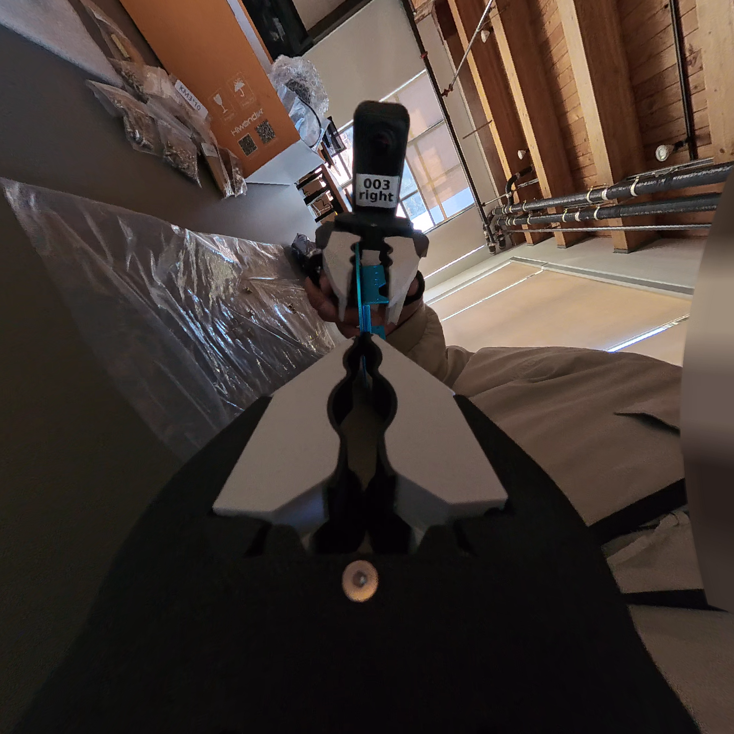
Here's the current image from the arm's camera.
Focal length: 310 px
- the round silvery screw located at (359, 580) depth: 52 millimetres
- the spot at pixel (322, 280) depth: 290 millimetres
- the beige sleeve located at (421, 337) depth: 404 millimetres
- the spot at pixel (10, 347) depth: 97 millimetres
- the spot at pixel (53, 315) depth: 113 millimetres
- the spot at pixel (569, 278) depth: 3756 millimetres
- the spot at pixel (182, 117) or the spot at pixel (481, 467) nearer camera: the spot at pixel (481, 467)
